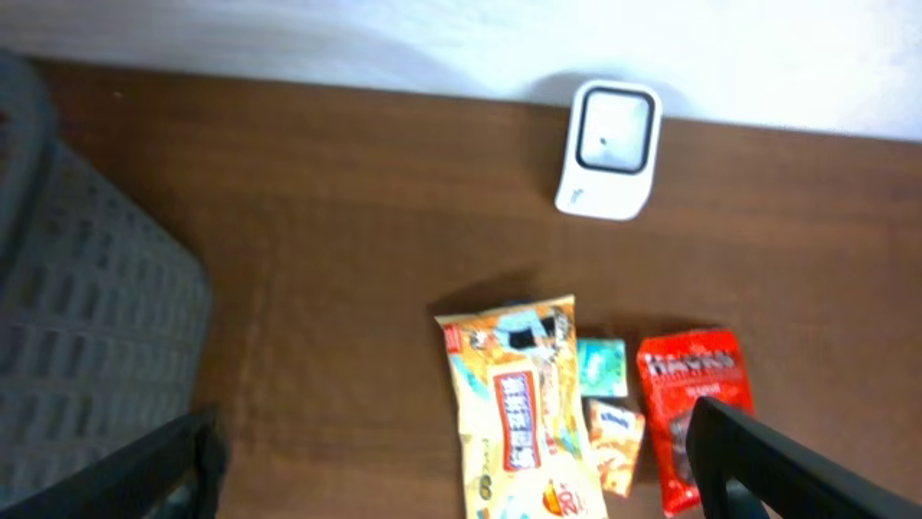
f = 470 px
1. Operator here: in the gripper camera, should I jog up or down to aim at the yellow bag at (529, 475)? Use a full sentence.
In the gripper's camera frame, the direction toward the yellow bag at (529, 475) is down.
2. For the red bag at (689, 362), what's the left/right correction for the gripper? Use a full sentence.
Centering the tool tip on the red bag at (689, 362) calls for a sideways translation of 22.0 cm right.
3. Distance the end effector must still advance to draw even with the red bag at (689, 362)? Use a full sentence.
Measured along the approach axis, the fingertips are short of the red bag at (689, 362) by 29.3 cm.
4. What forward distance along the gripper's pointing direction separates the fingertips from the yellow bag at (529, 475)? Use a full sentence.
The forward distance from the fingertips along the approach axis to the yellow bag at (529, 475) is 21.4 cm.
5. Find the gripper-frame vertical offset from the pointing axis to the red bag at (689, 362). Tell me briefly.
Shift 21.6 cm down.
